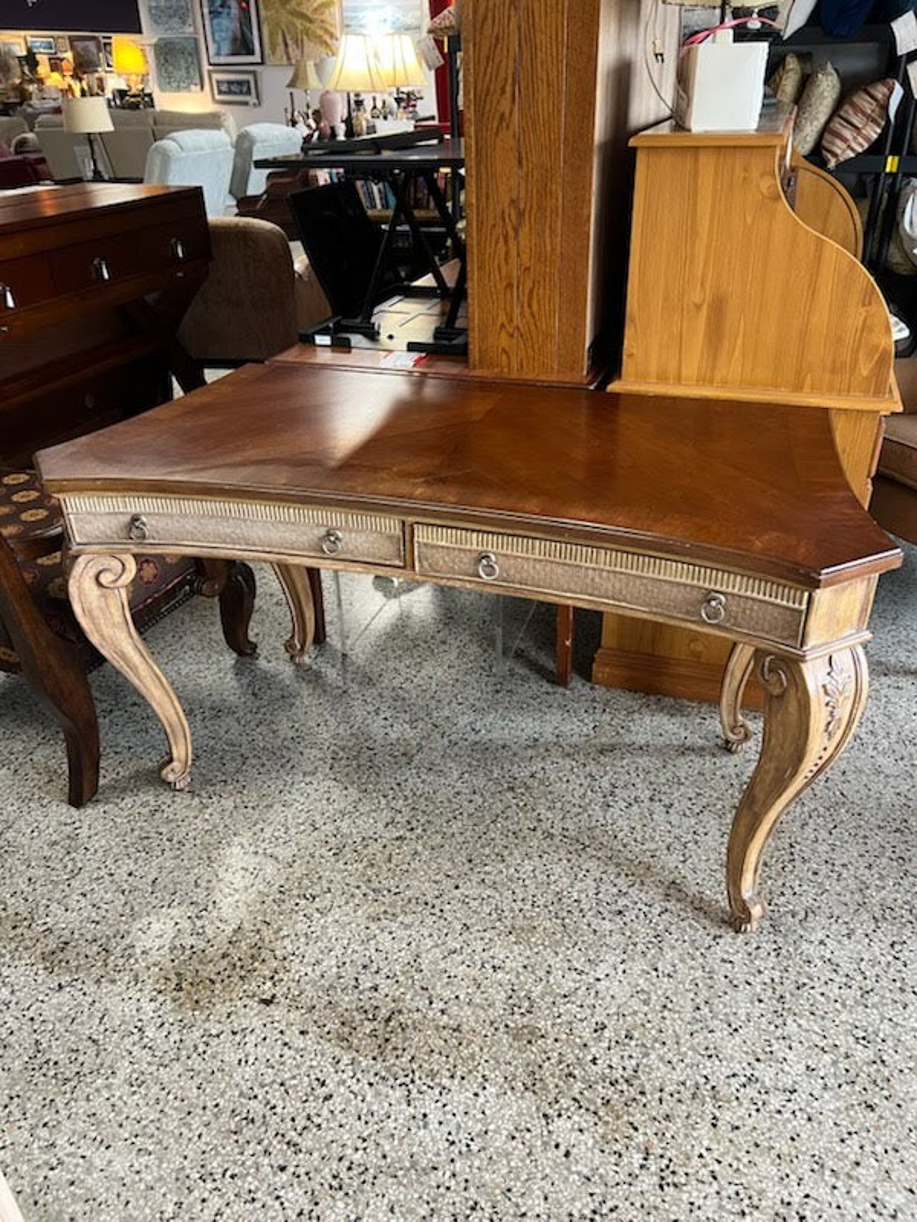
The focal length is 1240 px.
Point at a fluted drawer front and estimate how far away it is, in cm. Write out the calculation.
Pixel: (613, 581)
Opposite edges: (414, 544), (803, 614)
Apparent size = √((803 - 414)² + (614 - 544)²) = 395 px
True size ≈ 62.1 cm
Depth = focal length × true size / apparent size = 1240 × 62.1 / 395 = 194.9 cm
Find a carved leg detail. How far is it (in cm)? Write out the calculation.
Pixel: (790, 758)
Opposite edges: (732, 920), (836, 651)
Apparent size = √((836 - 732)² + (920 - 651)²) = 288 px
True size ≈ 45.6 cm
Depth = focal length × true size / apparent size = 1240 × 45.6 / 288 = 196.3 cm
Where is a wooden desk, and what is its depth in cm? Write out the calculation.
Pixel: (509, 530)
Opposite edges: (45, 451), (870, 591)
Apparent size = √((870 - 45)² + (591 - 451)²) = 837 px
True size ≈ 138.5 cm
Depth = focal length × true size / apparent size = 1240 × 138.5 / 837 = 205.2 cm
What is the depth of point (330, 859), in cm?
237.8
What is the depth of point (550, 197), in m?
2.27
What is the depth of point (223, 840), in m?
2.43
